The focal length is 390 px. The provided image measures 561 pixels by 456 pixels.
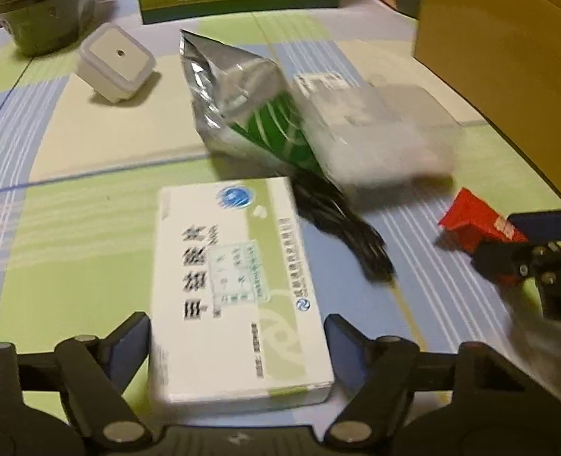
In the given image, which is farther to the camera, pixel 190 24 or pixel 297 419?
pixel 190 24

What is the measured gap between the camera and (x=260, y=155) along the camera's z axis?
21.4 centimetres

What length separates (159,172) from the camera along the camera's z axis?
25.0 cm

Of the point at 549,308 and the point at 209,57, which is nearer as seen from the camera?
the point at 549,308

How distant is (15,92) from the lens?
0.322 m

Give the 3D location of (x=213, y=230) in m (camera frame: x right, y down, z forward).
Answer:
(-0.030, 0.001, 0.174)

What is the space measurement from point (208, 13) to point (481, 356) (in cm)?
48.9

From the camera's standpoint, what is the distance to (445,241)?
0.724 ft

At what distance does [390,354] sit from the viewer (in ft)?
0.308

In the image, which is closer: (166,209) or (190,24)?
(166,209)

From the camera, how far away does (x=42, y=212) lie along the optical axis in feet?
0.726

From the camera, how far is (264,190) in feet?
0.624

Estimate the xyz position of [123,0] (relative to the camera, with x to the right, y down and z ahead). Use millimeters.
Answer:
(-241, -366, 506)

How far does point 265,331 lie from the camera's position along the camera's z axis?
0.474 ft

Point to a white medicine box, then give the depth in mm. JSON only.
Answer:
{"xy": [240, 280], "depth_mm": 158}

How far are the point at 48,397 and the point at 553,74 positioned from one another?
14.81 inches

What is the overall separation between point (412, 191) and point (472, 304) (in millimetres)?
88

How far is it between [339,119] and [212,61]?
106 millimetres
